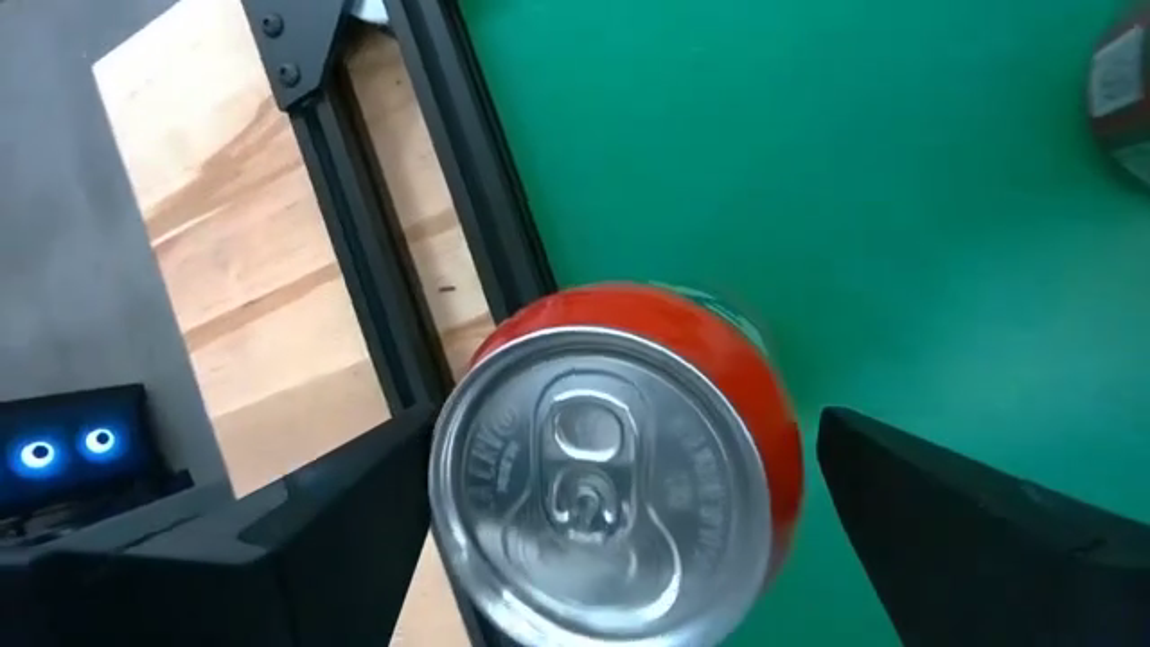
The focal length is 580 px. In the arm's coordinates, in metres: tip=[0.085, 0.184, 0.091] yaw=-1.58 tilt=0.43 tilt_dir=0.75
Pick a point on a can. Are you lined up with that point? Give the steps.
Can: at (617, 484)
Where the gripper would land: (633, 430)
Gap right in the image: about 0.004 m
Gap up in the image: about -0.002 m
Image right, in the arm's axes = (cos(yaw), sin(yaw)) = (cos(-1.58), sin(-1.58)) = (-0.009, -1.000)
Image up, in the arm's axes = (-sin(yaw), cos(yaw)) = (1.000, -0.009)
Move = gap right * image right + gap up * image up = 0.004 * (-0.009, -1.000) + (-0.002) * (1.000, -0.009) = (-0.002, -0.004) m
Goal = tip + move = (0.085, 0.184) + (-0.002, -0.004) = (0.083, 0.180) m
Length of the move = sqrt((-0.002)^2 + (-0.004)^2) = 0.004 m
Lined up (within 0.02 m)? 0.004 < 0.02, so yes
